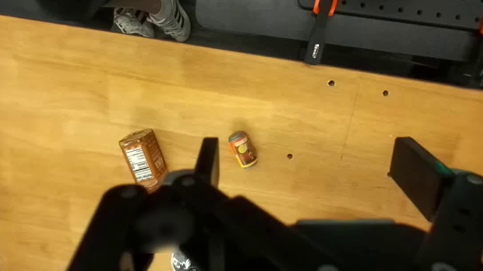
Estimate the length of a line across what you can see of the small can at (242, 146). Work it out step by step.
Actual size ≈ 5.7 cm
Edge pixels: (235, 132), (251, 165)
Size in pixels = √((251 − 235)² + (165 − 132)²) = 37 px
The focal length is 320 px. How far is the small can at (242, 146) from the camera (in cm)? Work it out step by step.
Distance = focal length × actual size ÷ size in pixels = 320 × 5.7 ÷ 37 = 49.3 cm
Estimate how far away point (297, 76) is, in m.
0.487
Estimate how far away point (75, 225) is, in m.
0.600
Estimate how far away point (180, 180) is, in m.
0.113
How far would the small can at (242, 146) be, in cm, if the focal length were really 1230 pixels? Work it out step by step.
Distance = focal length × actual size ÷ size in pixels = 1230 × 5.7 ÷ 37 = 189.5 cm
